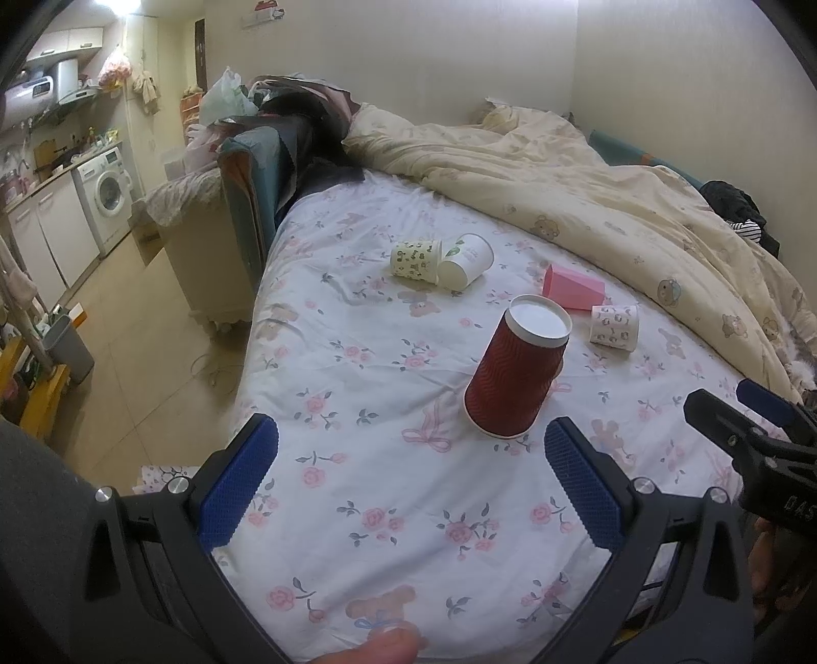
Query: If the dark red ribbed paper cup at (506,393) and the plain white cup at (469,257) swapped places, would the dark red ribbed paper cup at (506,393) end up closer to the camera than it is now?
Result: No
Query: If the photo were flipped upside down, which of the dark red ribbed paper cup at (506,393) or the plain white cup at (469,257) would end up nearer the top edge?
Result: The dark red ribbed paper cup
